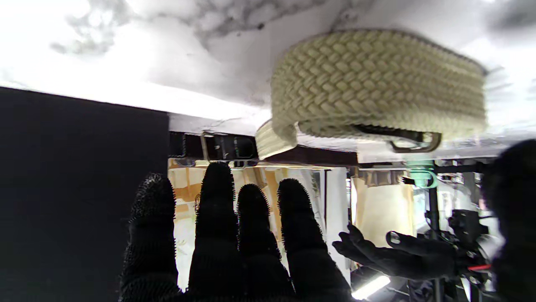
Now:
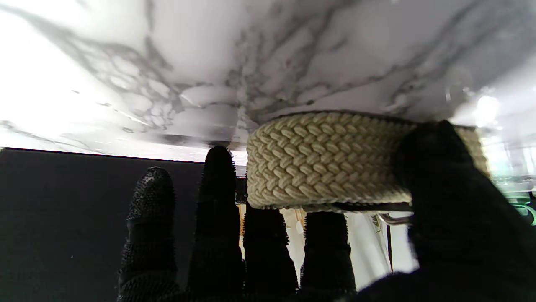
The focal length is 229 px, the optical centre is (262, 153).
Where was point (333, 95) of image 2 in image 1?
[281, 18]
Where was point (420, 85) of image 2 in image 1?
[355, 16]
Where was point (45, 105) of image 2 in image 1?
out of view
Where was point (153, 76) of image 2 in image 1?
out of view
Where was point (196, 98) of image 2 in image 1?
[142, 4]
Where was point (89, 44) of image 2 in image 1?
out of view
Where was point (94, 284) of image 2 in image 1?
[23, 229]
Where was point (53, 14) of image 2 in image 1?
out of view
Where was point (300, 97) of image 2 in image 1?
[250, 17]
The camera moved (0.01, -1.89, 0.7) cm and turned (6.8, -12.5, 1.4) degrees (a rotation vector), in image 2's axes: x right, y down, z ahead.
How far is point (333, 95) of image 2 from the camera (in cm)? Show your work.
Same point in image 1: (281, 18)
Lens distortion: small
Corrected for the turn = (281, 18) rotated by (-6.8, 12.5, -1.4) degrees = (327, 47)
Parallax in y = 47 - 95 = -48 px
Pixels from centre = 47 - 153 = -106 px
Depth = (focal length · move down - pixels from centre · move ahead) / parallax = (229 · (-1.89) - (-106) · 0.7) / (-48) = (-432.81 - (-74.2)) / (-48) = -358.61 / (-48) = 7.5 cm
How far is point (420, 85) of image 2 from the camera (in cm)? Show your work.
Same point in image 1: (355, 16)
Lens distortion: small
Corrected for the turn = (355, 16) rotated by (-6.8, 12.5, -1.4) degrees = (408, 34)
Parallax in y = 34 - 85 = -51 px
Pixels from centre = 34 - 153 = -119 px
Depth = (focal length · move down - pixels from centre · move ahead) / parallax = (229 · (-1.89) - (-119) · 0.7) / (-51) = (-432.81 - (-83.3)) / (-51) = -349.51 / (-51) = 6.9 cm
